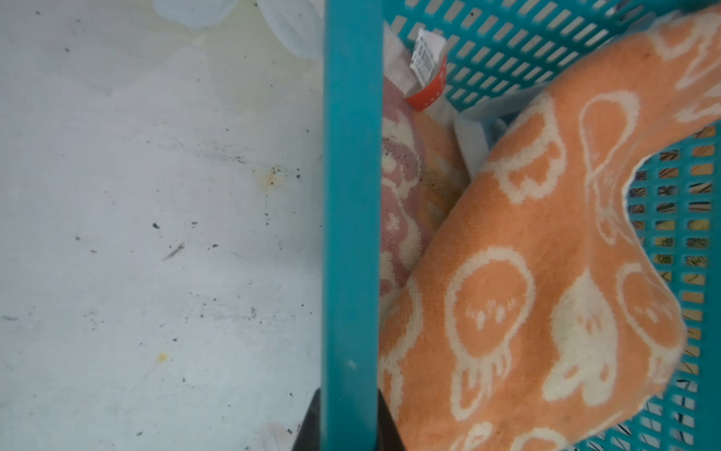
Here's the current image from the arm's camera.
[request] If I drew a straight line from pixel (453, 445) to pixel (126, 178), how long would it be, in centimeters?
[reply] Roughly 18cm in a straight line.
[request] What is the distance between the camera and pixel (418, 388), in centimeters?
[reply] About 10cm.
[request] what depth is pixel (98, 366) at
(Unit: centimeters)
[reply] Somewhere near 12cm.
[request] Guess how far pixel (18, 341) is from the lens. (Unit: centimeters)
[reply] The camera is 11cm from pixel (18, 341).
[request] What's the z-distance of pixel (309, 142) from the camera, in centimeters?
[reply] I'd say 17cm.
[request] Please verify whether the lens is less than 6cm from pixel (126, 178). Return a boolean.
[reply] false
